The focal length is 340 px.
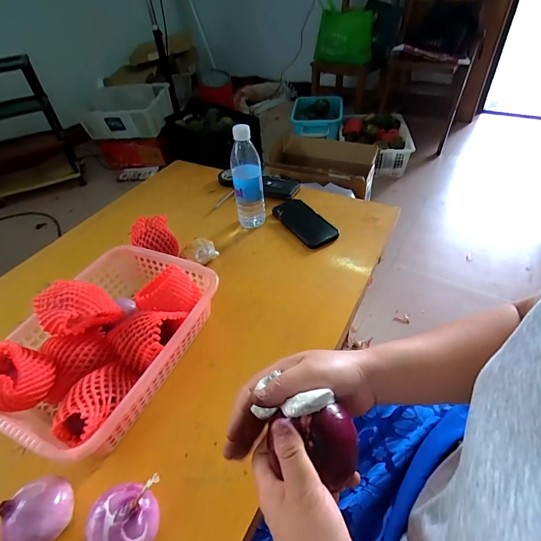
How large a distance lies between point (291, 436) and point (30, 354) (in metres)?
0.371

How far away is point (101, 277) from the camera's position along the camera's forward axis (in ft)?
1.930

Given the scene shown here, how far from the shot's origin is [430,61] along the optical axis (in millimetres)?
1648

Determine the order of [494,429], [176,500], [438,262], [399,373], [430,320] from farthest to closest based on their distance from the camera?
[438,262] > [430,320] > [176,500] > [399,373] > [494,429]

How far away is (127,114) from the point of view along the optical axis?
1.773 metres

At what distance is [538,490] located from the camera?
0.162m

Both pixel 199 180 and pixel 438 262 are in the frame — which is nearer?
pixel 199 180

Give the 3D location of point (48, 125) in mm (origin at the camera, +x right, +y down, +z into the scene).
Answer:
(-1097, -717, 1680)

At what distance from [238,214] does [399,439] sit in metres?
0.516

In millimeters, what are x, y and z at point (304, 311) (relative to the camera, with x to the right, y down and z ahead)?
(60, 72, 599)

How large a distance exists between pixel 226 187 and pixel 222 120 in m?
1.138

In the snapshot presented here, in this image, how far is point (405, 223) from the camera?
1.322 meters

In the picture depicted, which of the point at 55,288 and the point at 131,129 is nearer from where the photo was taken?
the point at 55,288

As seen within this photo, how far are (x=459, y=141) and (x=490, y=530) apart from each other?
213.7 cm

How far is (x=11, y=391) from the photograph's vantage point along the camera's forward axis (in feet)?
1.277

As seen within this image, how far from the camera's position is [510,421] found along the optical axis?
194 millimetres

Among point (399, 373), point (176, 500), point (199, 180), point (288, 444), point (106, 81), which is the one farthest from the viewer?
point (106, 81)

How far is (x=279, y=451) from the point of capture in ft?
0.818

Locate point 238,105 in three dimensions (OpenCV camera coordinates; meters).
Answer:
(-0.230, -1.181, 2.438)

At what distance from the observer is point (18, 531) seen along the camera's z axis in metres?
0.343

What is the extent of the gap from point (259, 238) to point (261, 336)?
0.224 m

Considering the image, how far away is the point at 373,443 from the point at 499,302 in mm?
929

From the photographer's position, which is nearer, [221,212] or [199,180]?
[221,212]
